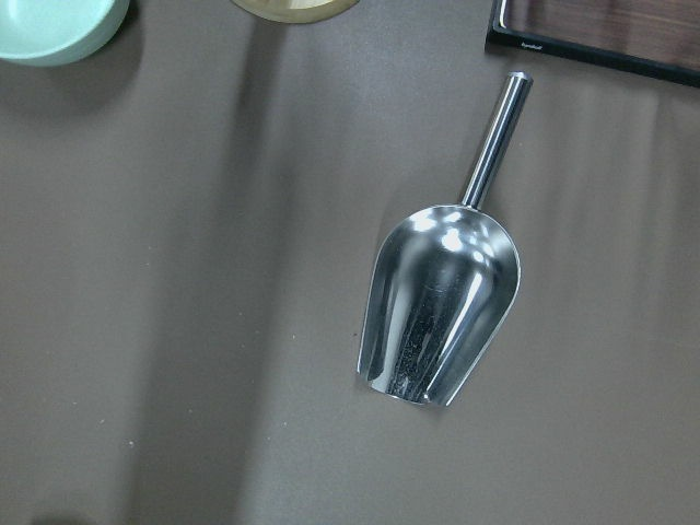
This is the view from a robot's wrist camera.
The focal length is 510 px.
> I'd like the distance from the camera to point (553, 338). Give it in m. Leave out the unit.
0.379
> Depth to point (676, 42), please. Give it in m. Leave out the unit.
0.384
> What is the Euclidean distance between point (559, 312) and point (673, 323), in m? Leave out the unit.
0.089
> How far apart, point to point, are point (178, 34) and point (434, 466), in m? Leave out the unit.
0.378
